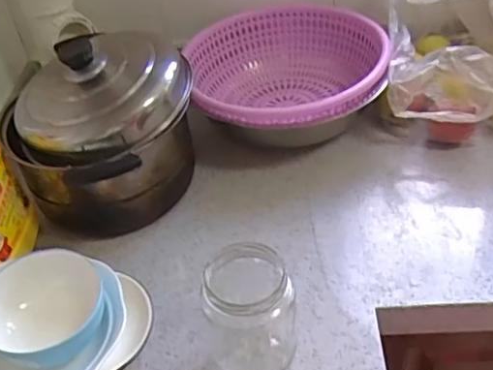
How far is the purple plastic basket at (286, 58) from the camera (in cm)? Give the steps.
Opposite edges: (192, 84), (391, 48)
Real size ≈ 31.2 cm
Apparent size = sqrt((391 - 192)^2 + (84 - 48)^2) = 202 px
Focal length ≈ 590 px
Distance from the camera = focal length * real size / apparent size = 590 * 31.2 / 202 = 91.1 cm
